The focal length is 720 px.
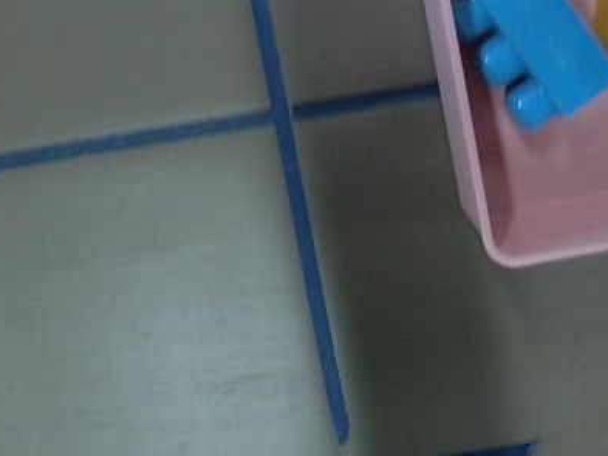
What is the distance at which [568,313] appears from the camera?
1.444ft

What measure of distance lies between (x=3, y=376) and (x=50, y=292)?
0.206 feet

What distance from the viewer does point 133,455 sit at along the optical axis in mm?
464

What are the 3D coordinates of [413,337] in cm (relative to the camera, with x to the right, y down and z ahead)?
(6.9, 6.9, 44.6)

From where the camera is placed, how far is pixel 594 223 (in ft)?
1.211

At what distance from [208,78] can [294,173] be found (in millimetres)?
76

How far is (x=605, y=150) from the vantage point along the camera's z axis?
423 mm

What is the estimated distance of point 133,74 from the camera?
0.429 m

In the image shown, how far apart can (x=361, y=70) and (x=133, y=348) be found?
222 mm

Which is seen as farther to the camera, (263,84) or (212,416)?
(212,416)

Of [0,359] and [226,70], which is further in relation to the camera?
[0,359]

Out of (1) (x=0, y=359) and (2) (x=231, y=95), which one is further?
(1) (x=0, y=359)

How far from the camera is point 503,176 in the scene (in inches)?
16.80

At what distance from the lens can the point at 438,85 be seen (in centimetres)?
42.4

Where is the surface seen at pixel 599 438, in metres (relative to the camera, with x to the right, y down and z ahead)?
(0.188, 0.134, 0.451)

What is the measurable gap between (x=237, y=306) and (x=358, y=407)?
0.327 feet

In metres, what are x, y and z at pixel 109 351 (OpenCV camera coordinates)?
(-0.122, 0.078, 0.455)

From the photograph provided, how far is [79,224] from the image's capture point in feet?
1.456

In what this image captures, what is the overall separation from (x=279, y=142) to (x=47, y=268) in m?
0.163

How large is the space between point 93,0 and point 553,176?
29.1cm

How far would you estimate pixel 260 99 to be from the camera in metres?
0.428
